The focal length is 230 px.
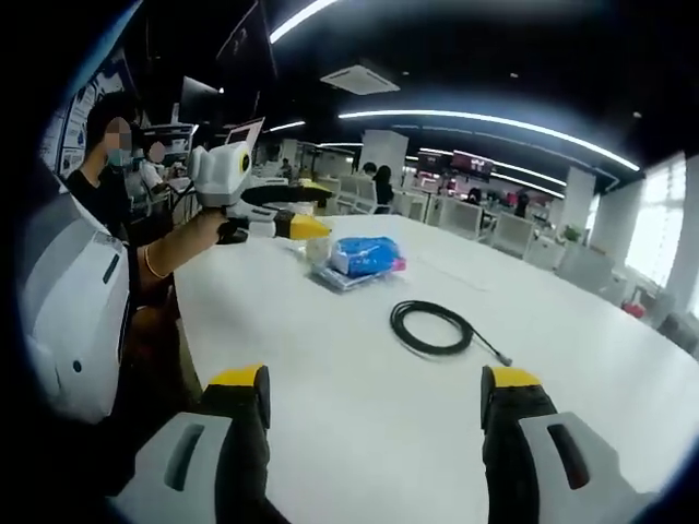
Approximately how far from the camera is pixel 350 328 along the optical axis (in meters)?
0.33

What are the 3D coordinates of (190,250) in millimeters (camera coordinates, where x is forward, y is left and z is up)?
(241, 240, 22)

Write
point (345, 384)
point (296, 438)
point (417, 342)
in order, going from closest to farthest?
1. point (296, 438)
2. point (345, 384)
3. point (417, 342)

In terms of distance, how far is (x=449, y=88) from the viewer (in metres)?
2.80

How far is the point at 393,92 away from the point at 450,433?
4737mm

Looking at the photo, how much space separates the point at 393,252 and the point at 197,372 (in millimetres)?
416

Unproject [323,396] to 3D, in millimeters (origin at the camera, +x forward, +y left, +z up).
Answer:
(208, 47, -134)

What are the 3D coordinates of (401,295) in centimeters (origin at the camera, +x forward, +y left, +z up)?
(44.4, -6.1, -5.6)

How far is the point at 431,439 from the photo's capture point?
174 mm

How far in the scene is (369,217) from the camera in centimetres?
113.2

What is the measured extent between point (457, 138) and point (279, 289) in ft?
19.41

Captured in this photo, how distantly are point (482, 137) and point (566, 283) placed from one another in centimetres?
528.3

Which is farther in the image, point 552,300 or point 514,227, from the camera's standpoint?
point 514,227

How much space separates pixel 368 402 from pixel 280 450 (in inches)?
4.14

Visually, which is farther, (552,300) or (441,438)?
(552,300)

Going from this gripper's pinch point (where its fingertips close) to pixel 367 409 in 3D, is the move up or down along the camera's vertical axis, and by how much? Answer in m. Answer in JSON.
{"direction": "down", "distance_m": 0.090}

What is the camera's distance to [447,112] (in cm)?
352.5

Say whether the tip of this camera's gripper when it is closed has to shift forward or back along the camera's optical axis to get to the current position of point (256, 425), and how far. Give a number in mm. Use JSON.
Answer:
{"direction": "back", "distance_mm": 64}

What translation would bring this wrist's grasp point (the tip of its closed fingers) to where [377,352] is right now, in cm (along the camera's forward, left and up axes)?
(16.0, 0.1, -5.6)

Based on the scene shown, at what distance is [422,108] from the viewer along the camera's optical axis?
367.7 cm

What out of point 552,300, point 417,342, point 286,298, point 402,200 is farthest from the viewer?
point 402,200

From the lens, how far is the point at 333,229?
0.81m

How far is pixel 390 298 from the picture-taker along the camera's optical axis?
0.43 m

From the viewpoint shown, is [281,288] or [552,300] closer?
[281,288]

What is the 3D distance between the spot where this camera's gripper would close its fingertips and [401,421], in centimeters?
12.2

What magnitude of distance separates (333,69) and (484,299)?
394.4 cm

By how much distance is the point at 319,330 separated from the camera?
1.010 ft
